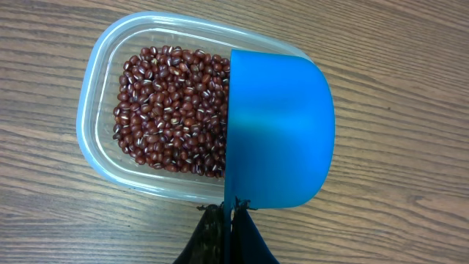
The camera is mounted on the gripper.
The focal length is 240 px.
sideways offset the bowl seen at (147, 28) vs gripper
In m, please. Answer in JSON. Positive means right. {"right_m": -0.056}
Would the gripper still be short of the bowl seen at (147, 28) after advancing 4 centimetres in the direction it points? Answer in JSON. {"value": true}
